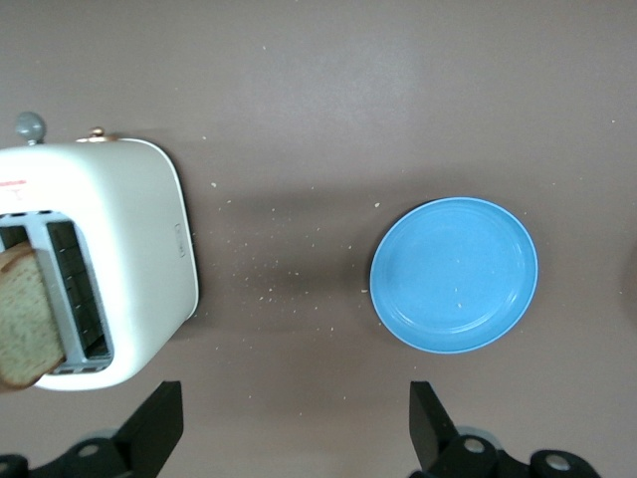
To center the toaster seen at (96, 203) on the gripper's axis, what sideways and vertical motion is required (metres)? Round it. left: 0.17 m; up: 0.08 m
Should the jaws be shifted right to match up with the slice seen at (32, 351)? no
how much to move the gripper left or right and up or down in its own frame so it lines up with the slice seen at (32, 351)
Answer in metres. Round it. left: 0.23 m; down: 0.04 m
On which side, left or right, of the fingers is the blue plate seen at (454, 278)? right
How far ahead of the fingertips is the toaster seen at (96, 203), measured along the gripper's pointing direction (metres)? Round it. 0.15 m
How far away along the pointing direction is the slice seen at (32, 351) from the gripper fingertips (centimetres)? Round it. 15 cm
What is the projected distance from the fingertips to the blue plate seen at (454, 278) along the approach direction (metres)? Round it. 0.31 m
